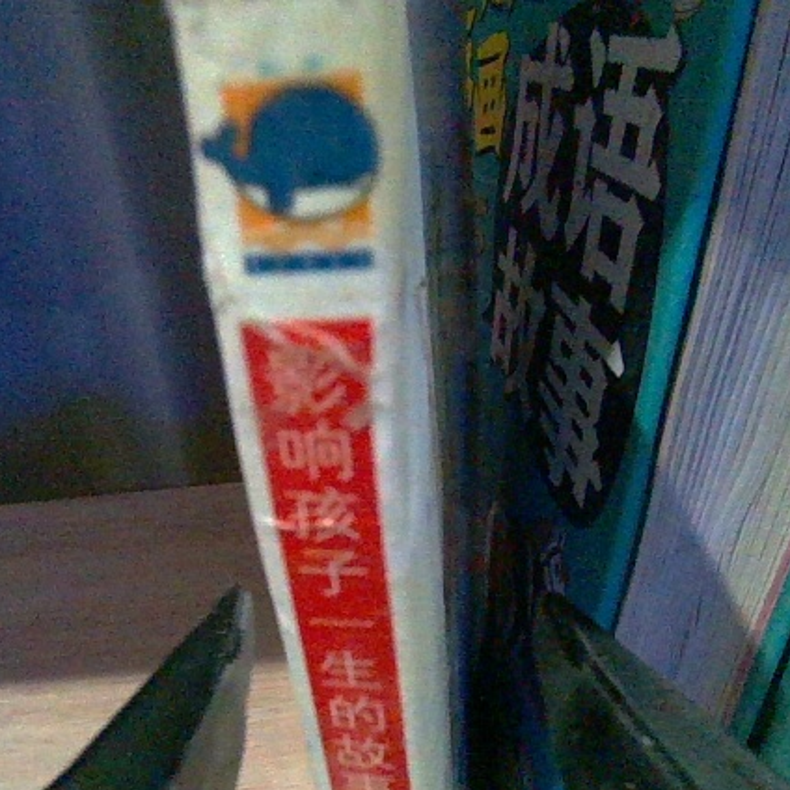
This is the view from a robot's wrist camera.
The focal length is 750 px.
What tool-frame translation puts the tip on the book at x=321, y=103, in mm? Positive means right and down and forward.
(-9, -65, -20)
